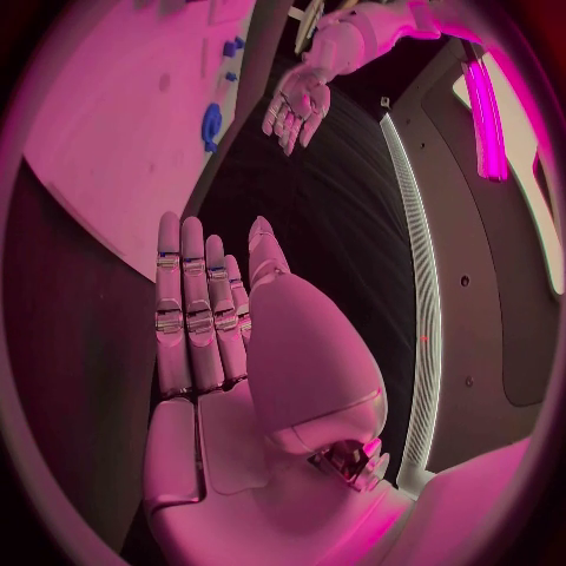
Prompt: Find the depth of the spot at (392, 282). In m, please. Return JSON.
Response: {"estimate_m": 1.029}

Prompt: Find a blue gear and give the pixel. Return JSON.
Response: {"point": [212, 124]}

